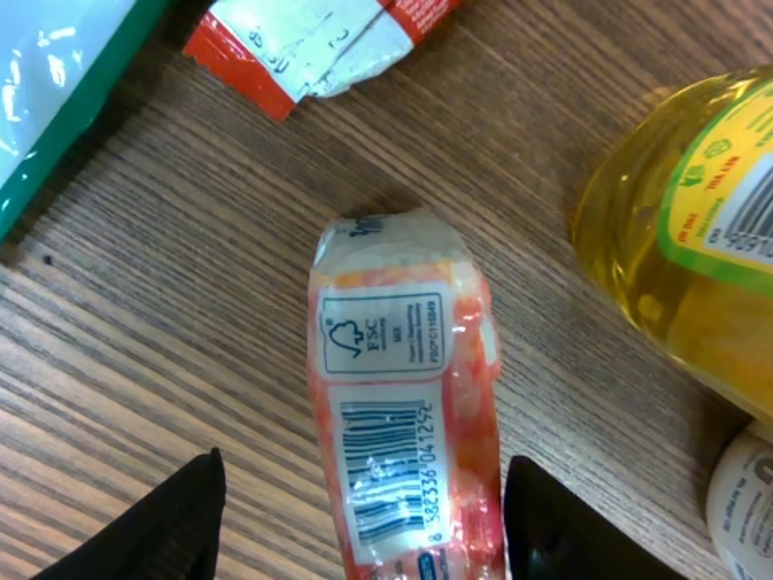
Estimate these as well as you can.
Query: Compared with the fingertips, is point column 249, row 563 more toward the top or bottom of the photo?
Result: Bottom.
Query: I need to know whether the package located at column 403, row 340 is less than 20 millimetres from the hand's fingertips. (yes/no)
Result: No.
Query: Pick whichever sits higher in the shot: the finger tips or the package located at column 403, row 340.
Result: The package located at column 403, row 340.
